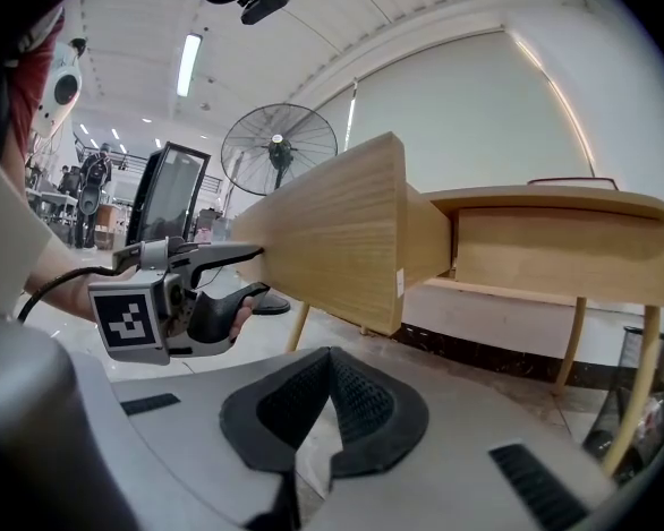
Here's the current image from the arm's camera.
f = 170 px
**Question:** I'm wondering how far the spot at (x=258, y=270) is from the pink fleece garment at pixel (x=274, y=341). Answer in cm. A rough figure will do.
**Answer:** no pink fleece garment in view

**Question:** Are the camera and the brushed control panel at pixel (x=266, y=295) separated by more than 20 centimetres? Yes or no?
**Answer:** no brushed control panel in view

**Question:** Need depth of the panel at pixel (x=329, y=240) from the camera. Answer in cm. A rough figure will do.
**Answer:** 13

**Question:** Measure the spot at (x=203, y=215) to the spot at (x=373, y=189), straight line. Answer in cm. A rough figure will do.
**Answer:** 425

